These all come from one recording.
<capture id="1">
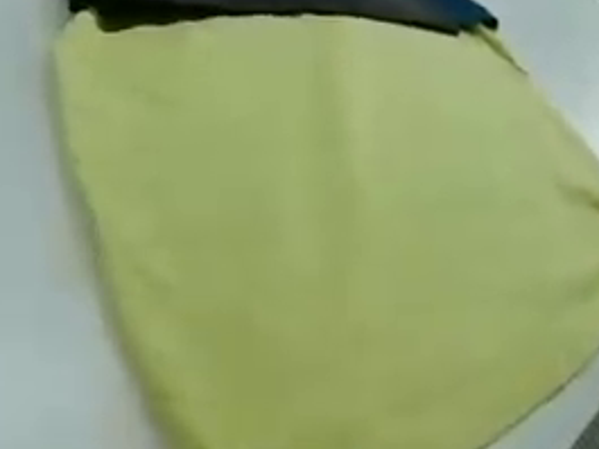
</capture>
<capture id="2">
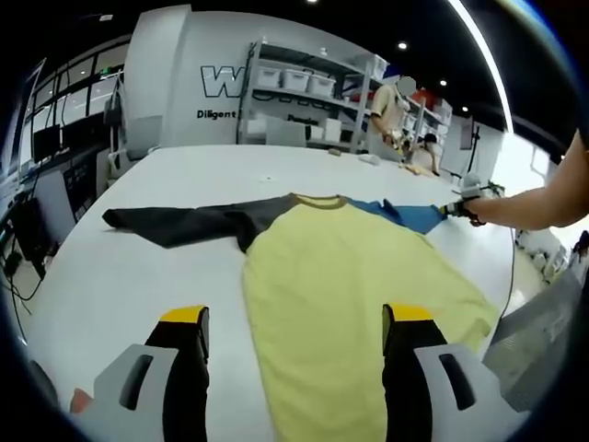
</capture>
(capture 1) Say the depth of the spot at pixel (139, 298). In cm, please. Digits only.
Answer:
14.5
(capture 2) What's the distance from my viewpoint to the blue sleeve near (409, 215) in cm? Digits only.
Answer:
45.5
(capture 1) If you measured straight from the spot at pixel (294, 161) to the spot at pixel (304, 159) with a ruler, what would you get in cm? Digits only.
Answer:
0.5
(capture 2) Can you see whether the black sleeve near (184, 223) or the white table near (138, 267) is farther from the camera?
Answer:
black sleeve
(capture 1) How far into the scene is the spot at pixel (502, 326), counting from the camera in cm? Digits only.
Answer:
19.2
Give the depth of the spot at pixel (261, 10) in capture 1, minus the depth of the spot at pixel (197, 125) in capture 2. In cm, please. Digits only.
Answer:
-178.8
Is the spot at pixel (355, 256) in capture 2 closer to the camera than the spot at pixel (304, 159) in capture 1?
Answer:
No.
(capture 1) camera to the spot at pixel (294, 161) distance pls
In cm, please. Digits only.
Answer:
20.3
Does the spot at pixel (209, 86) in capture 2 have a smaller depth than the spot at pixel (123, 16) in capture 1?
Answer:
No.
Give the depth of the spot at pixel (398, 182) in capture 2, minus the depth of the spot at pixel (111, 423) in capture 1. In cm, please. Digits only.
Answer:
67.3
